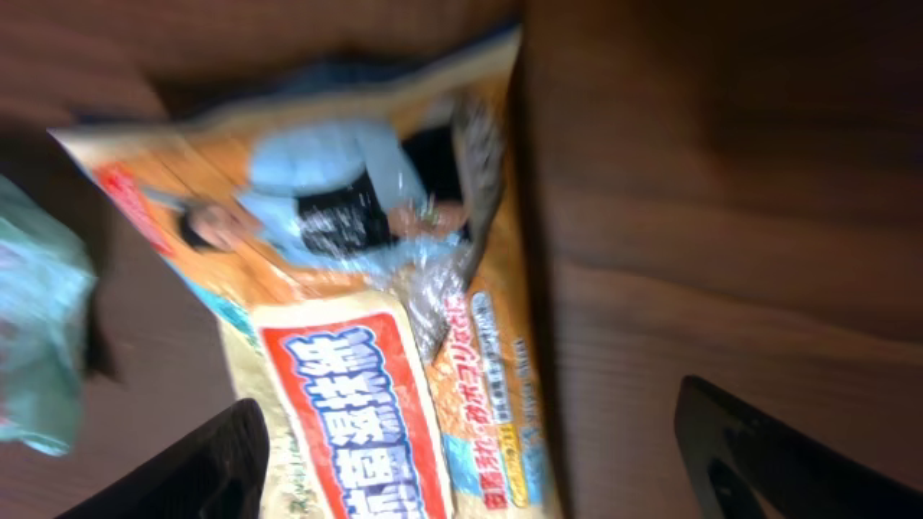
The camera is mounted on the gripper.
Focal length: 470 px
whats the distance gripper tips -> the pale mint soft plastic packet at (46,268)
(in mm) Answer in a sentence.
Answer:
The separation between the fingertips and the pale mint soft plastic packet at (46,268) measures 166 mm.
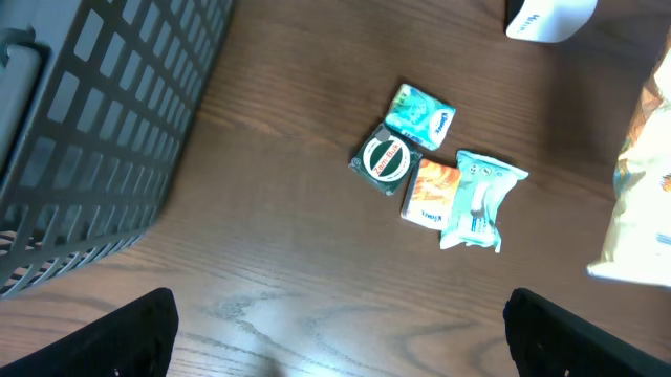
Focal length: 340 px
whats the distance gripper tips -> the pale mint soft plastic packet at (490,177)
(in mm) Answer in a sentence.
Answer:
The separation between the fingertips and the pale mint soft plastic packet at (490,177) measures 357 mm.
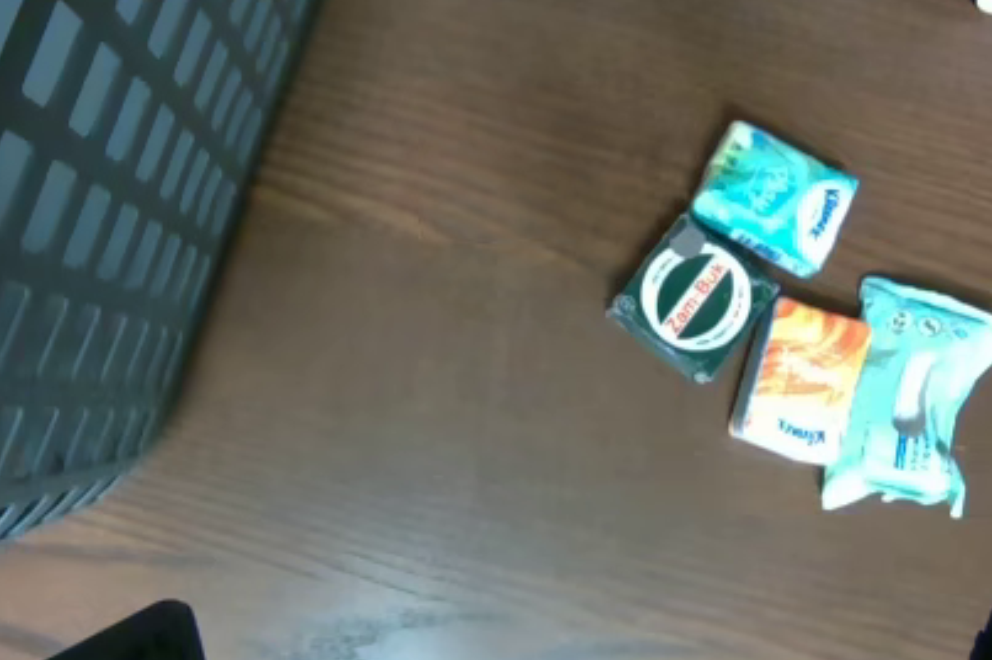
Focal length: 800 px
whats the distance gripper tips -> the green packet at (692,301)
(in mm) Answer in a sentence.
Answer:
The separation between the fingertips and the green packet at (692,301) measures 320 mm.
